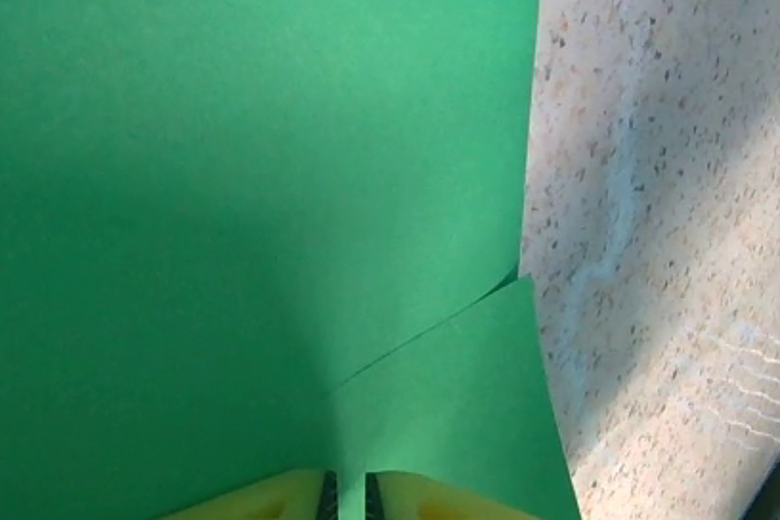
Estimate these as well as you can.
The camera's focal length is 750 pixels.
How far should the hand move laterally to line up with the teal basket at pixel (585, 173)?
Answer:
I can't answer that: there isn't a teal basket in the photo.
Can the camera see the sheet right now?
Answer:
Yes
